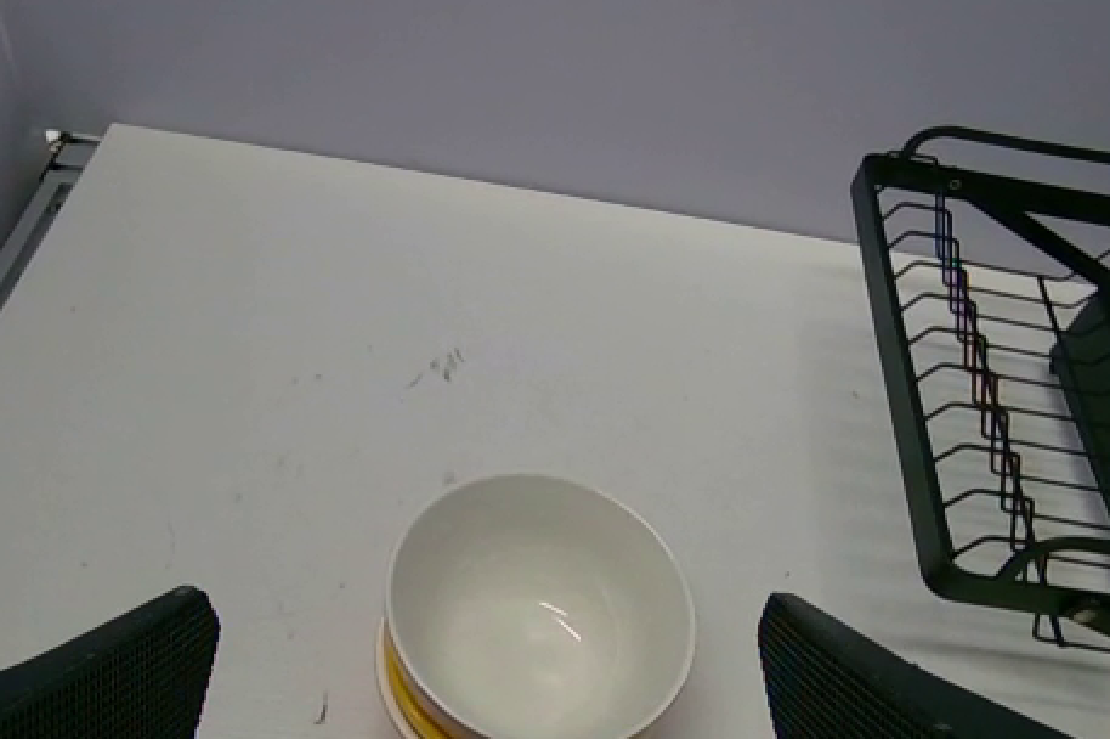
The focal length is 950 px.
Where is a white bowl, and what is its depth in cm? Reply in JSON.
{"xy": [537, 606], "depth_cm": 39.4}
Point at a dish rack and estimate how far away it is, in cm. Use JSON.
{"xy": [1089, 346], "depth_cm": 55.0}
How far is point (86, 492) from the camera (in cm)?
46.3
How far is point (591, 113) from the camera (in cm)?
59.7
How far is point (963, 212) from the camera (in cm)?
62.4
